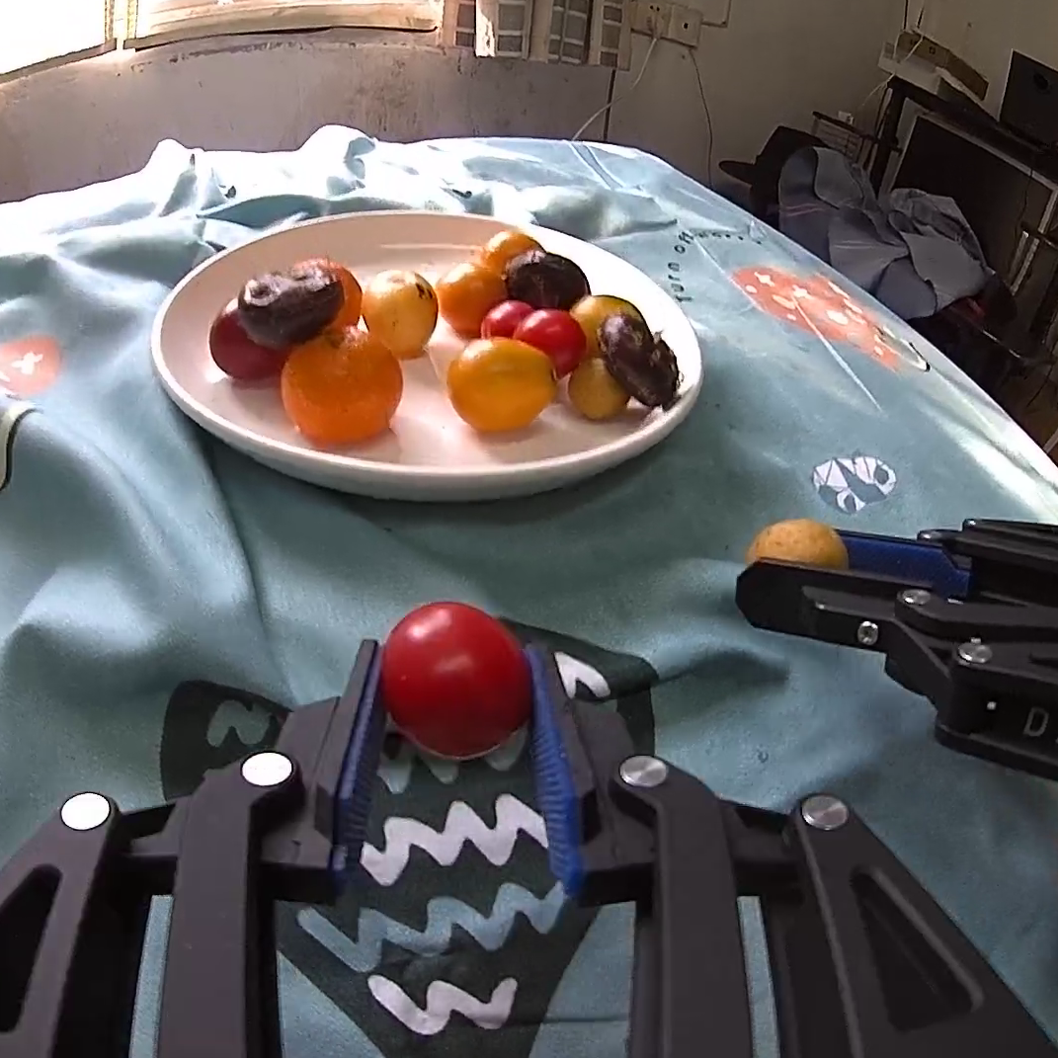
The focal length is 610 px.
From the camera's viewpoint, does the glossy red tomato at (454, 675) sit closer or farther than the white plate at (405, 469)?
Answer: closer
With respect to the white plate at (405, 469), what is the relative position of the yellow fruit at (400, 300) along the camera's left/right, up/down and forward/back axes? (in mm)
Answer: 9 millimetres left, 79 millimetres up, 76 millimetres forward
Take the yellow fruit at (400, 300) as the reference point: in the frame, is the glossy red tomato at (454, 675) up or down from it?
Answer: down
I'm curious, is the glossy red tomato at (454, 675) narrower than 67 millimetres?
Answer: yep
